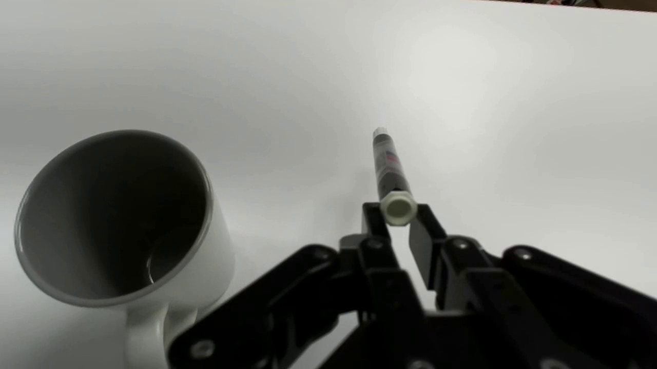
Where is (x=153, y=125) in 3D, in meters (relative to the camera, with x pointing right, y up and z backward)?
(-0.156, 0.054, -0.332)

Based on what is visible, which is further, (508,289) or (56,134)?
(56,134)

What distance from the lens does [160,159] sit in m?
0.206

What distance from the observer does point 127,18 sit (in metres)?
0.374

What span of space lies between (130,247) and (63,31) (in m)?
0.250

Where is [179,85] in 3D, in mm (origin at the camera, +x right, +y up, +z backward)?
(-140, 94, -350)

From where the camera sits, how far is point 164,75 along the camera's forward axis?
1.159ft

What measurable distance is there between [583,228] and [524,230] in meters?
0.054

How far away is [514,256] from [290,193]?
0.219 metres

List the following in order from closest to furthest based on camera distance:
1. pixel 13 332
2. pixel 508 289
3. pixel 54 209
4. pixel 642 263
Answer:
pixel 508 289 → pixel 54 209 → pixel 13 332 → pixel 642 263

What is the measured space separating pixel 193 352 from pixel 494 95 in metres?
0.379

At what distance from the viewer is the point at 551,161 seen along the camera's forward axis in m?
0.354

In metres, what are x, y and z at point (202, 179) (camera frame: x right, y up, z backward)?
(-0.062, 0.004, -0.182)

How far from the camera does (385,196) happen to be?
6.65 inches

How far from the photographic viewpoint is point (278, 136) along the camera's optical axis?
0.339 m

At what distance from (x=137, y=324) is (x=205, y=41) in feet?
0.954

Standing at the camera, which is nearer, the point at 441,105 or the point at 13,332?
the point at 13,332

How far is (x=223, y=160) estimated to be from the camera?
325mm

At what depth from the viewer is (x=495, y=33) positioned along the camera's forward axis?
41.5 cm

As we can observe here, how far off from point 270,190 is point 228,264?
82mm

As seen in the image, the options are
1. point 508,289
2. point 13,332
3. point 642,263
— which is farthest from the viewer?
point 642,263

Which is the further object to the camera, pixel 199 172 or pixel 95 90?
pixel 95 90

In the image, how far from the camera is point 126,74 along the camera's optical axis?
13.77 inches
